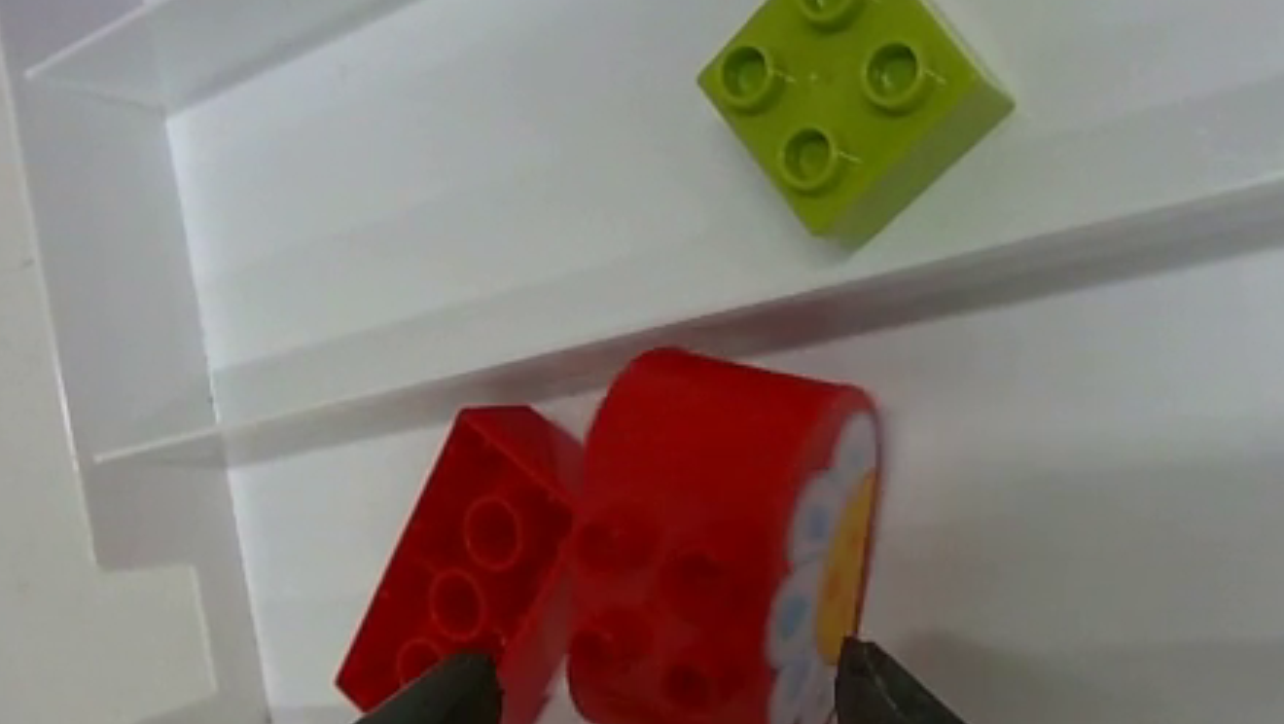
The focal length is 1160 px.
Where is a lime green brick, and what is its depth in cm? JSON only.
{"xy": [847, 89], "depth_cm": 16.1}
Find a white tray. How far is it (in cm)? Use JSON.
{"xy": [1247, 354], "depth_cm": 15.9}
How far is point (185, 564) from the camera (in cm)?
25.3
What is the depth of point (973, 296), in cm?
17.6
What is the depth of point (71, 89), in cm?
24.1
